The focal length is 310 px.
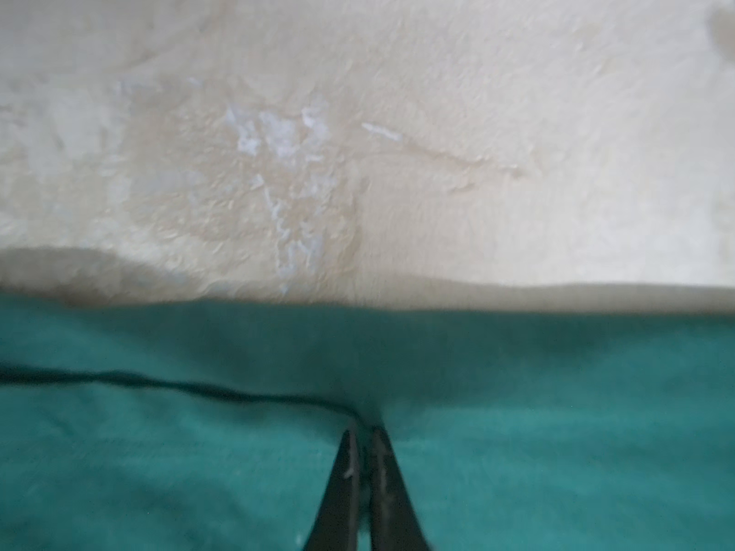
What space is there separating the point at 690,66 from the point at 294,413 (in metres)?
0.14

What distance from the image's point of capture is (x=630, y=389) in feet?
0.30

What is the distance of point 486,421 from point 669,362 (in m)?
0.05

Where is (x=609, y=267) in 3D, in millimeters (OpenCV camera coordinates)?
(71, -2, 90)

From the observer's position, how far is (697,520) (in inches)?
3.85

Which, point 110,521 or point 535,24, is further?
point 110,521

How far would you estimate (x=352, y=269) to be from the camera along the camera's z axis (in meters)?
0.10

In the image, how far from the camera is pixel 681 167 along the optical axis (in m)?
0.08

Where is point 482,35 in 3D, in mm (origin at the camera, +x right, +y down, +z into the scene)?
(30, -59, 79)

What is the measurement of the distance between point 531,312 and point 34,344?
155 millimetres

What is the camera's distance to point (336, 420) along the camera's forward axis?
0.10 metres

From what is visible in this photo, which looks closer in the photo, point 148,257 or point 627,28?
point 627,28

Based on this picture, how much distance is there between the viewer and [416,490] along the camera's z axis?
0.340 feet

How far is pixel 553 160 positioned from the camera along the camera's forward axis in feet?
0.28

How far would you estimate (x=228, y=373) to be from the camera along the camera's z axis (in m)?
0.10

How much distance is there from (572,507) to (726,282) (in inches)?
3.06

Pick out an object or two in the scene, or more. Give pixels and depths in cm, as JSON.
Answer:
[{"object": "green cloth", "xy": [561, 453], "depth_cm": 9.7}]
